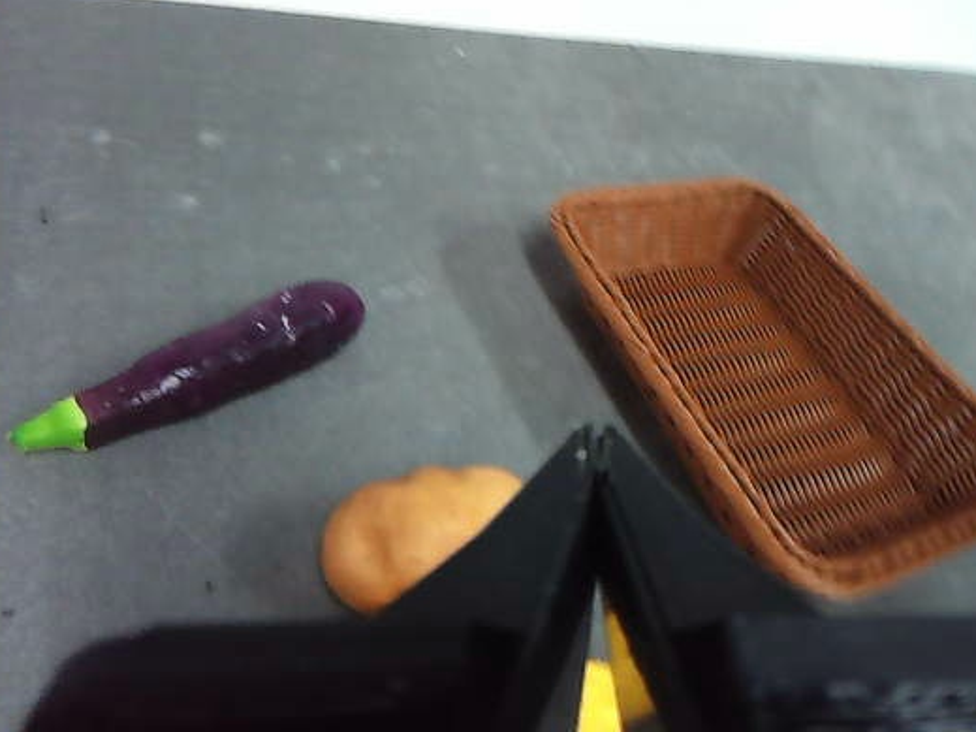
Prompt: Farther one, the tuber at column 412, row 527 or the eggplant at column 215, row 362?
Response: That's the eggplant.

